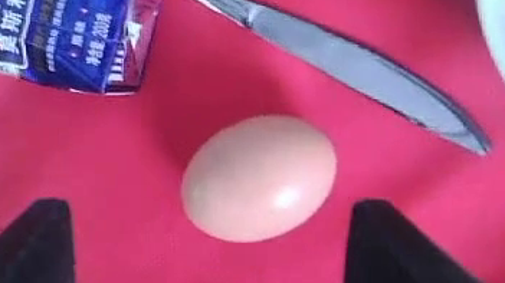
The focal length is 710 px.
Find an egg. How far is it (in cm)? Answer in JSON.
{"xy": [262, 174], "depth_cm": 24.3}
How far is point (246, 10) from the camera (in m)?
0.285
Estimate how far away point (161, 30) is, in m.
0.293
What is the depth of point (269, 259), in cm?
27.6
